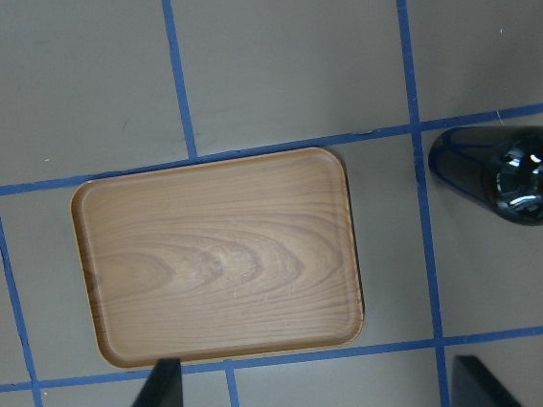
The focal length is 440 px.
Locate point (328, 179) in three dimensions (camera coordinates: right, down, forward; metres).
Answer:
(0.062, -0.026, 0.479)

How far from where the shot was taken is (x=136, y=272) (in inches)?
20.20

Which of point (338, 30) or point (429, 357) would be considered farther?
point (429, 357)

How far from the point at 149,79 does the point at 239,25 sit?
0.113 meters

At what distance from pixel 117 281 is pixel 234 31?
0.309 metres

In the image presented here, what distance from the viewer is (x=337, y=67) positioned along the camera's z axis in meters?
0.467

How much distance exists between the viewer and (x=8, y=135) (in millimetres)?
510

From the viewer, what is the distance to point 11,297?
534 mm

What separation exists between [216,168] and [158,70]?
12.3cm

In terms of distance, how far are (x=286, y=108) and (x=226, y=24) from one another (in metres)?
0.109

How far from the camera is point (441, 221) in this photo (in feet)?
1.564

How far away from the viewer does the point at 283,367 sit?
1.683 ft

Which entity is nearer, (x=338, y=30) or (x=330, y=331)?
(x=338, y=30)

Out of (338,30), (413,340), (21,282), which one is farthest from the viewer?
(21,282)

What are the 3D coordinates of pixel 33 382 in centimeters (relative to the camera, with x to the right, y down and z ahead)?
(-29.2, 22.0, 54.6)

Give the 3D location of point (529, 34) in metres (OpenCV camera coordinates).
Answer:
(0.263, -0.172, 0.446)

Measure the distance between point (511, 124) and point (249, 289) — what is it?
1.093 feet

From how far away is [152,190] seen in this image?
0.500m

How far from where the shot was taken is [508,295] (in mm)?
480

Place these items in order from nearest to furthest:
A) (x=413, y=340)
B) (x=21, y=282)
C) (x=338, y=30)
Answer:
(x=338, y=30)
(x=413, y=340)
(x=21, y=282)

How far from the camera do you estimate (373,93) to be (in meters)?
0.467

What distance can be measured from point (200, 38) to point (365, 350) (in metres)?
0.390
